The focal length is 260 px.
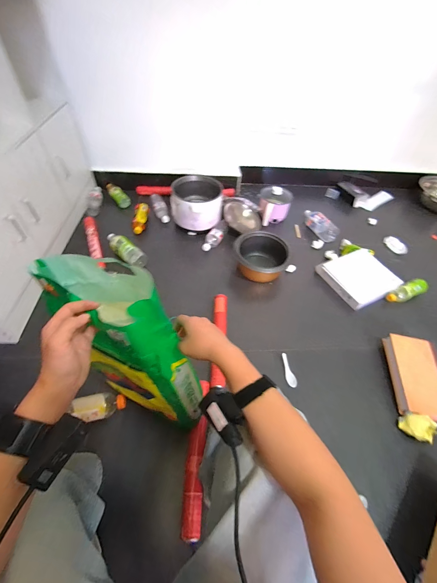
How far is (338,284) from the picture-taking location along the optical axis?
1.140m

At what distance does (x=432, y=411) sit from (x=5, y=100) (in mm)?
1768

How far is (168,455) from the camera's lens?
0.736 metres

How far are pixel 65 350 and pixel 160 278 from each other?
32.88 inches

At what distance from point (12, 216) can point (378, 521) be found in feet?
4.581

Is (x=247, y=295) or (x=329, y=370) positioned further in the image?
(x=247, y=295)

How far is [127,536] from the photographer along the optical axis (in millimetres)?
639

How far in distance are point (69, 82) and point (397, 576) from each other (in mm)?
1711

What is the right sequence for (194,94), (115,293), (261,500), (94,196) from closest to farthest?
(261,500) → (115,293) → (94,196) → (194,94)

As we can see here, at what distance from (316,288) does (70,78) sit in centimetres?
145.7

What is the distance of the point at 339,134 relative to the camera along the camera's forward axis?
1.687 metres

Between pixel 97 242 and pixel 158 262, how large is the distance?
300 mm

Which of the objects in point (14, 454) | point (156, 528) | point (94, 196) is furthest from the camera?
point (94, 196)

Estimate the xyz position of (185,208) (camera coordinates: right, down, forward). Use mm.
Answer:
(-157, -393, 1232)

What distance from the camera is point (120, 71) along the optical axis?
4.265 ft

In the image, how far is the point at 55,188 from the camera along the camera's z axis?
1117mm

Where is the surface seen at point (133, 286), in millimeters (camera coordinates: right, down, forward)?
(-165, -10, 505)

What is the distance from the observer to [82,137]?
4.354 feet

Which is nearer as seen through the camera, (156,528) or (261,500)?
(261,500)

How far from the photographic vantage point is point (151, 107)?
4.853ft

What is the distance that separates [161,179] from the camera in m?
1.734

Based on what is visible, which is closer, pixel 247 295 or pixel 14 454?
pixel 14 454

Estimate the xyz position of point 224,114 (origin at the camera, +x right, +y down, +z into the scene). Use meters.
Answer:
(0.037, -1.117, 1.632)
